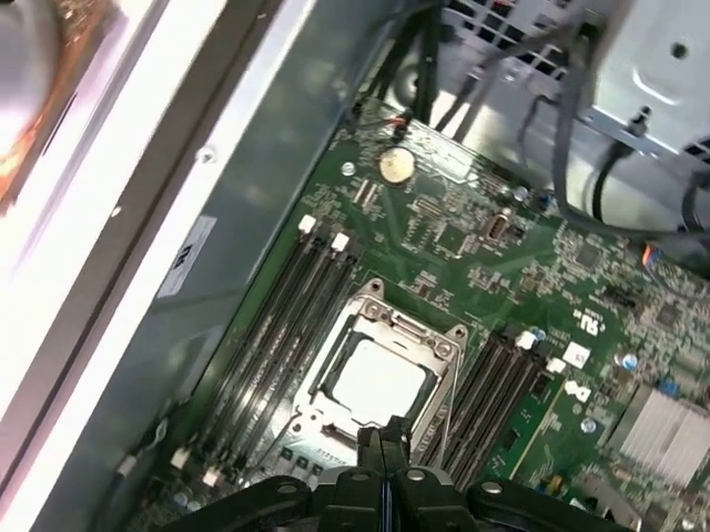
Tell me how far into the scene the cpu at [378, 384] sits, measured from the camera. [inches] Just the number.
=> 9.9
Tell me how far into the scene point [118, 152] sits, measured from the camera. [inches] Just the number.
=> 10.9
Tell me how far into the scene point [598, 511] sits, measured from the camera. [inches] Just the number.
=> 8.4
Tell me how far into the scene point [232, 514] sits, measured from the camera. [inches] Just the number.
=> 3.7
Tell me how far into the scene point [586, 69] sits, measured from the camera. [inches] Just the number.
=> 7.2
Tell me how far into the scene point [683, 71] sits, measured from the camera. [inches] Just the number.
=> 6.8
